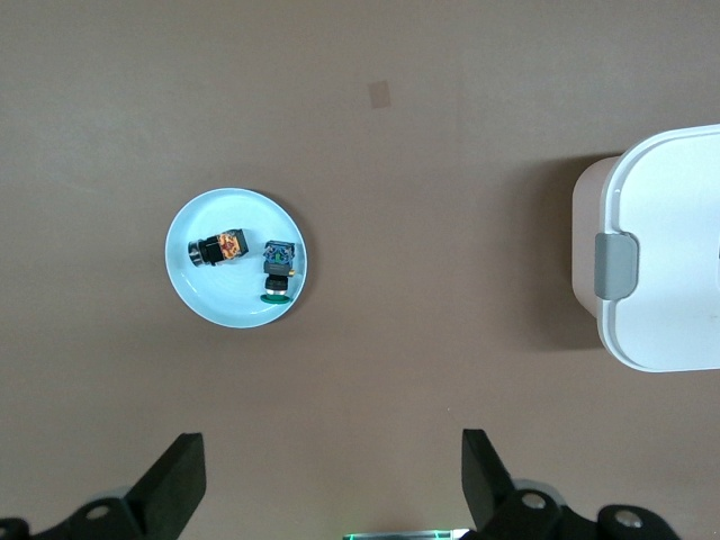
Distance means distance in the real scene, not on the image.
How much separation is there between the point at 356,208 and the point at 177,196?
0.23 m

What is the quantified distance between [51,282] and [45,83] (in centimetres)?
25.7

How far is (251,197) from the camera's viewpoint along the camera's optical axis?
0.55m

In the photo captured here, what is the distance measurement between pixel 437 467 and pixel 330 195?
16.63 inches

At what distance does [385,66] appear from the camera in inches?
20.37

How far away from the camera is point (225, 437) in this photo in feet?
2.10

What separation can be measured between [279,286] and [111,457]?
39.1 centimetres

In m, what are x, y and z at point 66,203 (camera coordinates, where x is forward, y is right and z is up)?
(0.568, -0.390, 0.095)

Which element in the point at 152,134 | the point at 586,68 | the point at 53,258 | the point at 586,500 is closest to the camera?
the point at 586,68

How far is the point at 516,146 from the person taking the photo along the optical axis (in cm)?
53.4

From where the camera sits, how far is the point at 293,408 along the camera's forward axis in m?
0.63

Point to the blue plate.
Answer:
(192, 282)

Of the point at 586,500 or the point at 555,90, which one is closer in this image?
the point at 555,90

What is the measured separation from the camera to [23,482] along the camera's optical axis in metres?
0.67

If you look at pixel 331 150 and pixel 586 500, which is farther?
pixel 586 500

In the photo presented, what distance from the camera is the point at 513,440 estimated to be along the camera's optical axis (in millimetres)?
626

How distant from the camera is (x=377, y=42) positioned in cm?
51.1

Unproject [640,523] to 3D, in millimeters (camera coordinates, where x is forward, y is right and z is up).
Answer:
(93, 59, -53)
